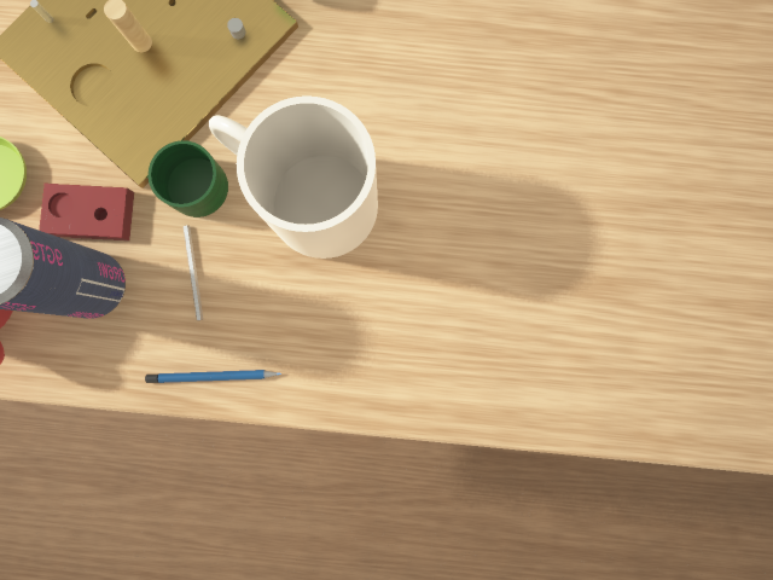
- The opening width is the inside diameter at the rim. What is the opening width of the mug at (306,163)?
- 3 inches
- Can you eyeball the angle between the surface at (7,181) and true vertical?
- 90°
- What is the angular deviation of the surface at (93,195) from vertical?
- 90°
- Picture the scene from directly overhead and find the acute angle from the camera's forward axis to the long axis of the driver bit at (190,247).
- 10°
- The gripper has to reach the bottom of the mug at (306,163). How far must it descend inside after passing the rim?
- 4 inches
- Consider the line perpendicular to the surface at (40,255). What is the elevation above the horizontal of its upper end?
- 0°
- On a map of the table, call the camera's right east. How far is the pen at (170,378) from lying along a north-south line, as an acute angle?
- 88°
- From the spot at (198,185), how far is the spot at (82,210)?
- 4 inches
